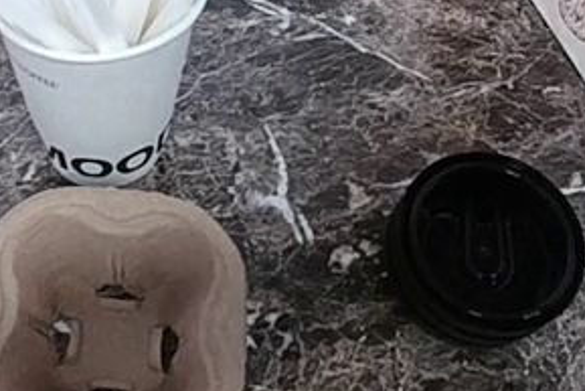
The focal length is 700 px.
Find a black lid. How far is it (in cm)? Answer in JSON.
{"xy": [486, 250], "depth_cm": 32.1}
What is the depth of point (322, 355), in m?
0.30
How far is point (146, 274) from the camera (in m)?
0.28
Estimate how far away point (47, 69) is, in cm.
22.7
